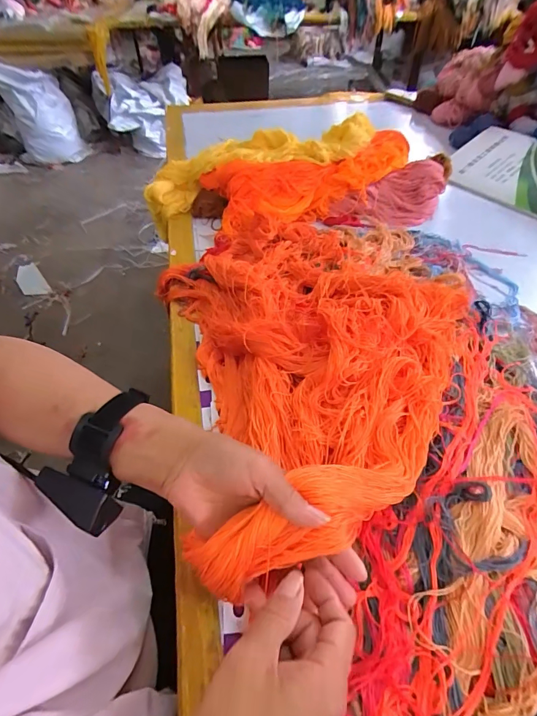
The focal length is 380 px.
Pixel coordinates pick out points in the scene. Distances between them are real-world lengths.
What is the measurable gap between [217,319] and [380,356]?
21.6 centimetres

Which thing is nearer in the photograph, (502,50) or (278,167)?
(278,167)

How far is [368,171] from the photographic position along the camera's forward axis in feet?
2.382

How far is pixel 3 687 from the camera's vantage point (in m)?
0.190

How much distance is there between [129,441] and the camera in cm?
30.3

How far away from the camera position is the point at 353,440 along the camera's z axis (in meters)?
0.369

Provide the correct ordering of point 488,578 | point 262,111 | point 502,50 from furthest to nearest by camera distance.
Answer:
1. point 262,111
2. point 502,50
3. point 488,578

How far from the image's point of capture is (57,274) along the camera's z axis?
183.6 cm

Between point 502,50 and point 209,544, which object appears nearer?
point 209,544

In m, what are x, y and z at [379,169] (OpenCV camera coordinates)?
(0.215, -0.364, 0.739)

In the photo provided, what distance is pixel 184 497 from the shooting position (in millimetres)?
293

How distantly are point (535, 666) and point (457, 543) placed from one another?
0.086 m

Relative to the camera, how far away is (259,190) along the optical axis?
0.698 metres

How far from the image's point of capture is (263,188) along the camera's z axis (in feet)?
2.282

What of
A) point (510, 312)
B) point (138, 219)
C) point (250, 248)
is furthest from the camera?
point (138, 219)

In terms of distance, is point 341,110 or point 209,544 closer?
point 209,544

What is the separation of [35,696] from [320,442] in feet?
0.865

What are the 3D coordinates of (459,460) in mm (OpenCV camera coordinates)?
(185, 99, 371)

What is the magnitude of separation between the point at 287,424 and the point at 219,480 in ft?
0.401

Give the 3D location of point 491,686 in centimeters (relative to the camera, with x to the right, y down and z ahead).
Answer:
(16.1, 23.7, 27.6)

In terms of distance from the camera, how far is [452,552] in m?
0.319

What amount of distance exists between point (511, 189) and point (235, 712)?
3.176 ft

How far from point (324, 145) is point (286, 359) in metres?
0.484
